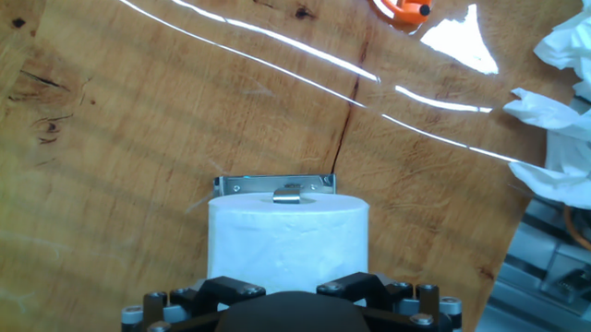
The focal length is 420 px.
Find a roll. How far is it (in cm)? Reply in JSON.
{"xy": [286, 247], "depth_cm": 23.6}
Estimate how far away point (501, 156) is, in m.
0.365
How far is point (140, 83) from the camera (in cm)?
34.9
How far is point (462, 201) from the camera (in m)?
0.364
